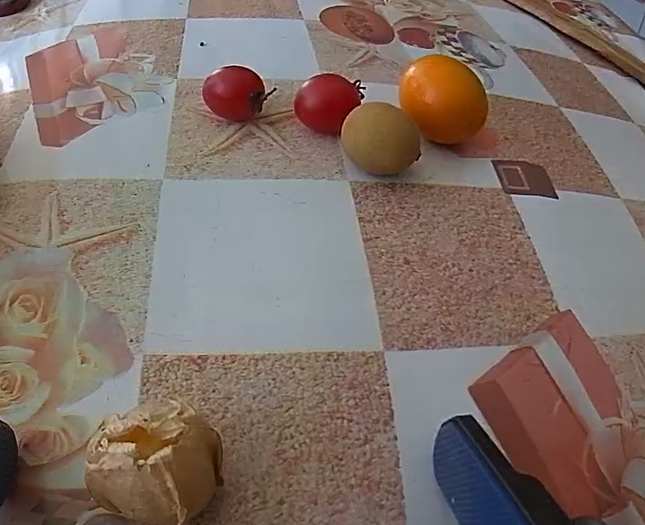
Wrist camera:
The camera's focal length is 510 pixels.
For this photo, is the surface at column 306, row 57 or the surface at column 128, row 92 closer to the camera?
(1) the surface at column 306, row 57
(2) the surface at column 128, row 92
(2)
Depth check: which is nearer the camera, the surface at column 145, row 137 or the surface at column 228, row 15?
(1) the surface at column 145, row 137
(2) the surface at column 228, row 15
(1)
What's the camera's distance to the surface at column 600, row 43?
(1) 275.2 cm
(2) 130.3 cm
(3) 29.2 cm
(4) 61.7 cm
(3)
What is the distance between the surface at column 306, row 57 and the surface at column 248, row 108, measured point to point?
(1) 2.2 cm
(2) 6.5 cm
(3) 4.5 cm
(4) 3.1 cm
(2)
